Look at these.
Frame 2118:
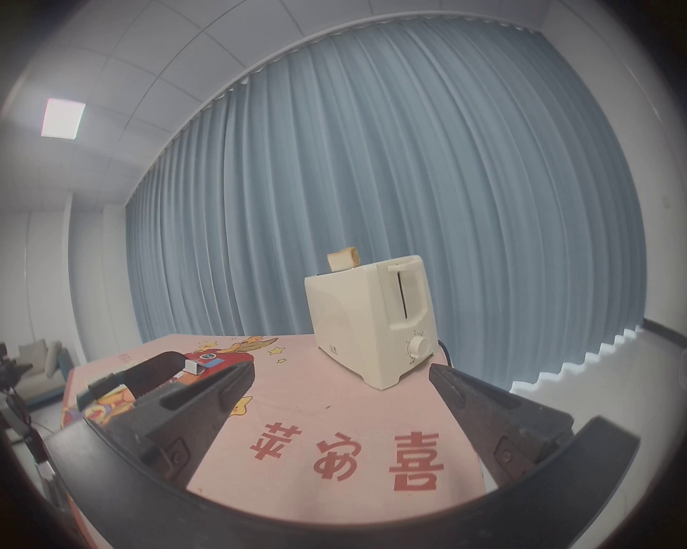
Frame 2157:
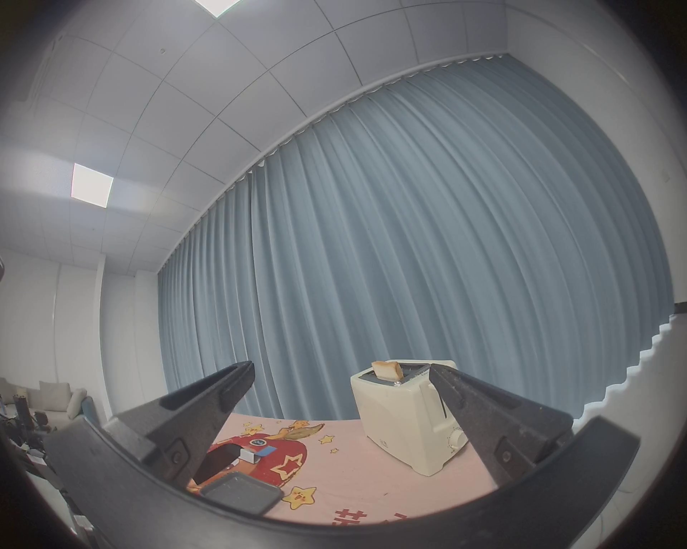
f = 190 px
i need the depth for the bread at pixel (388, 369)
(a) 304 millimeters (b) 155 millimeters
(a)
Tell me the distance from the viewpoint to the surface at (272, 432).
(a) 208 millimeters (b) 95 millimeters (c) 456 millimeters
(c)
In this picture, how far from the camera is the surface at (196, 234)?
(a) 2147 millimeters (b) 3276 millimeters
(a)
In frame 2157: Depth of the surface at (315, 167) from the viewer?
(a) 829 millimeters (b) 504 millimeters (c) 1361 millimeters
(c)
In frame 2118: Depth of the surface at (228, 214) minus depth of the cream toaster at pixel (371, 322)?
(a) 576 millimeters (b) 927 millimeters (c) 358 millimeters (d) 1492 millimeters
(b)
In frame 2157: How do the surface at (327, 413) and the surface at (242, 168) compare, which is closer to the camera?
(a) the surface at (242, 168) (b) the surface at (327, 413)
(b)
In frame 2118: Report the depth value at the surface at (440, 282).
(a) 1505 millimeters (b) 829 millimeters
(b)
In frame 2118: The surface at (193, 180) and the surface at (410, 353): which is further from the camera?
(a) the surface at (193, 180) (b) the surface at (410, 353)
(a)
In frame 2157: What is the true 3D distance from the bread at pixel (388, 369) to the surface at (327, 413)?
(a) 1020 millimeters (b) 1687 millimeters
(a)
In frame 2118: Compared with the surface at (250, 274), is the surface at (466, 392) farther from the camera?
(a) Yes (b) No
(b)
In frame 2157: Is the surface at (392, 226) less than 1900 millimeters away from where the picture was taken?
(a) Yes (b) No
(a)
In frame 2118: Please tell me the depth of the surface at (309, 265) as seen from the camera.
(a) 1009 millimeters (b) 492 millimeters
(a)
